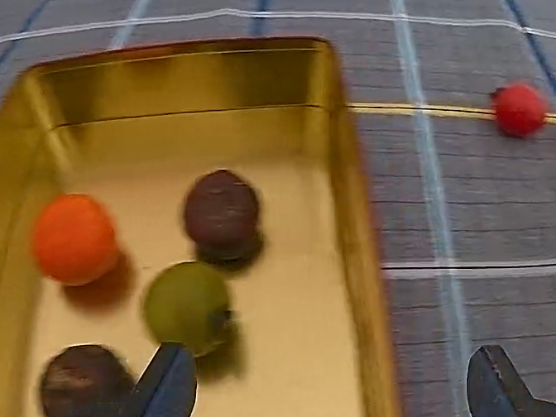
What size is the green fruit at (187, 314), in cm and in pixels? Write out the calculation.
Actual span ~ 3.6 cm
Endpoints: (179, 263), (195, 358)
Apparent span = sqrt((195 - 179)**2 + (358 - 263)**2) = 96 px
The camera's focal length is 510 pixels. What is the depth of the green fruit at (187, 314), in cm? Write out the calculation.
Depth = focal length * actual span / apparent span = 510 * 3.6 / 96 = 19.1 cm
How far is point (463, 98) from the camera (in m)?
0.30
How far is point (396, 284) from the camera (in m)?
0.22
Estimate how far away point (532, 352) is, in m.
0.20
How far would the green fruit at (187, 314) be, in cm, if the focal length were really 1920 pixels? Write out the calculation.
Depth = focal length * actual span / apparent span = 1920 * 3.6 / 96 = 72.0 cm
